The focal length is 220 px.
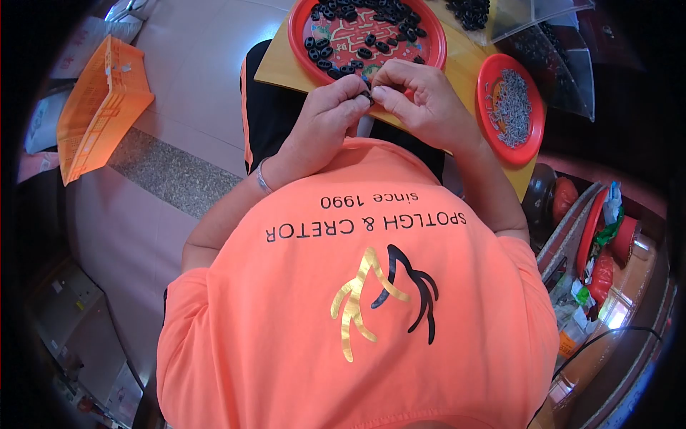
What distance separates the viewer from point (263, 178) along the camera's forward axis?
21.6 centimetres

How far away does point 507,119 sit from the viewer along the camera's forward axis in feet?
1.05

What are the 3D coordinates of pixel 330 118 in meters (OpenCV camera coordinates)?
(-0.016, -0.095, 0.175)

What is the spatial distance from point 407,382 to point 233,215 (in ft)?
0.79

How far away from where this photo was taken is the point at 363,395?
0.11m

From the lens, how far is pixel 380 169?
22.2cm

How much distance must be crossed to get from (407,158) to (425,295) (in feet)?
0.68

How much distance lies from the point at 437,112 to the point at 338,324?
0.624ft

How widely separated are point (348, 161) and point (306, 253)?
0.12 metres

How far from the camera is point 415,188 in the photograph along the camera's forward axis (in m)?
0.19

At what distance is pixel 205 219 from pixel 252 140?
0.18m

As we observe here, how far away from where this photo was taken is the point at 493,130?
1.061 ft

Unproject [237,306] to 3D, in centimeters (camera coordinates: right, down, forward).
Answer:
(-7.7, 5.4, 13.0)

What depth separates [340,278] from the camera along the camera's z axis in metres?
0.15

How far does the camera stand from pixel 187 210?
810 mm

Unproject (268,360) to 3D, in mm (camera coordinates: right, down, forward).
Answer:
(-51, 83, 113)

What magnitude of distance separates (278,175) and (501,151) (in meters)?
0.40

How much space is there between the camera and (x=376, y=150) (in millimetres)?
259
